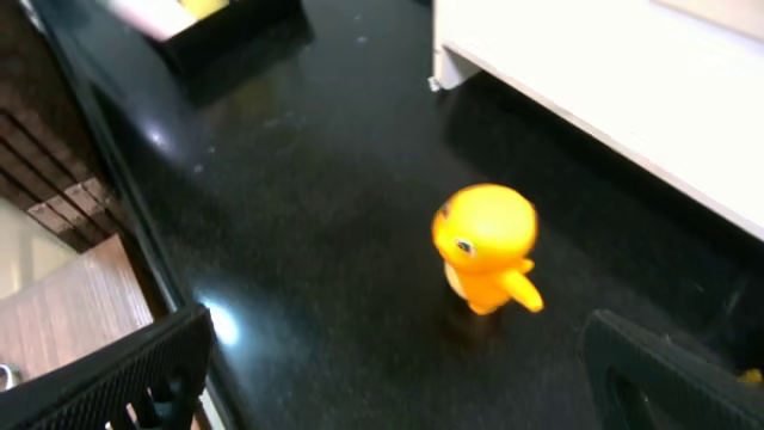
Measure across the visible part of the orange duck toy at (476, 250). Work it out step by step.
Physical size ~ 6.1 cm
Endpoints: (441, 253), (531, 246)
Size in pixels = sqrt((531 - 441)**2 + (253 - 246)**2) = 90 px
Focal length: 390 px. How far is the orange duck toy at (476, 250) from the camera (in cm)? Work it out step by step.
Distance from the camera = focal length * physical size / size in pixels = 390 * 6.1 / 90 = 26.4 cm
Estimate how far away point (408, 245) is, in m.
0.40
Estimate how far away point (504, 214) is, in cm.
25.8
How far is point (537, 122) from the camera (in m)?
0.48
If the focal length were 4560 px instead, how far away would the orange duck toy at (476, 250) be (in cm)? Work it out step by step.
Distance from the camera = focal length * physical size / size in pixels = 4560 * 6.1 / 90 = 309.1 cm
